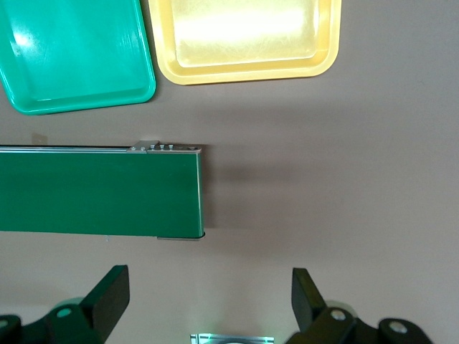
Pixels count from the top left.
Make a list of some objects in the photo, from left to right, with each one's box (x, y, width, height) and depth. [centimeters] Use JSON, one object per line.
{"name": "green plastic tray", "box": [0, 0, 156, 115], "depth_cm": 44.7}
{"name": "green plastic tray", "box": [0, 143, 204, 96], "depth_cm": 44.7}
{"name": "yellow plastic tray", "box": [149, 0, 192, 85], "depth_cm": 42.6}

